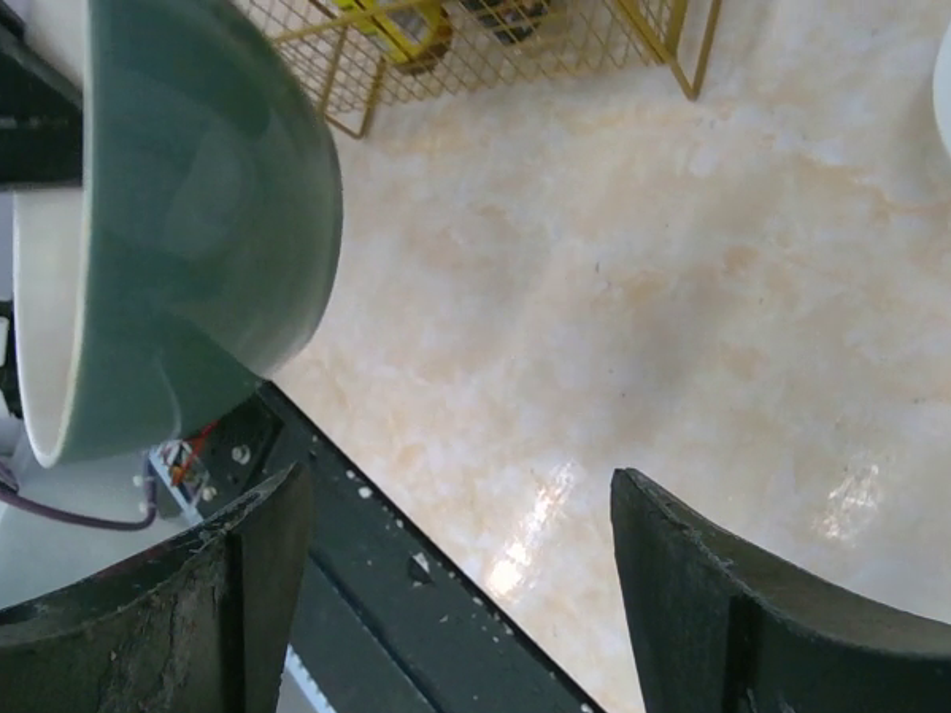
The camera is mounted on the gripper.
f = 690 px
Q: Is the small bowl @ (177, 261) left or right of the robot hand? Use a full sentence.
A: To center on the small bowl @ (177, 261), the arm must translate left.
Q: Determine the axial distance between the fingertips and the small bowl @ (177, 261). No need to be exact. Use a full sentence.
A: Along the tool axis, the small bowl @ (177, 261) sits beyond the tool tip by 4 cm.
